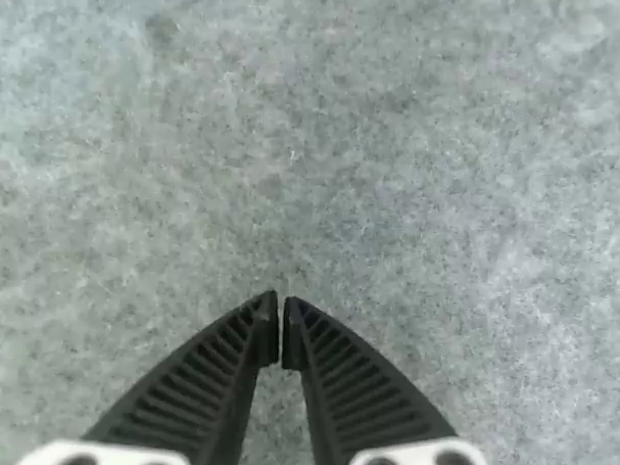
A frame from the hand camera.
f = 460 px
<question>So how far is the point at (181, 394) from the point at (5, 461)?
(A) 15.8 centimeters
(B) 32.2 centimeters
(C) 7.7 centimeters
(D) 3.8 centimeters</question>
<answer>(C) 7.7 centimeters</answer>
<question>Camera distance of the point at (202, 226)?
(A) 4.5 centimeters
(B) 13.6 centimeters
(C) 7.8 centimeters
(D) 2.6 centimeters</question>
<answer>(B) 13.6 centimeters</answer>
<question>How far away does the point at (484, 420) sit from the point where this was shot?
(A) 28.1 centimeters
(B) 13.4 centimeters</question>
<answer>(B) 13.4 centimeters</answer>
<question>Depth difference? the point at (102, 153) vs. the point at (147, 430).
(A) 4.1 centimeters
(B) 8.4 centimeters
(C) 2.8 centimeters
(D) 5.8 centimeters</question>
<answer>(D) 5.8 centimeters</answer>
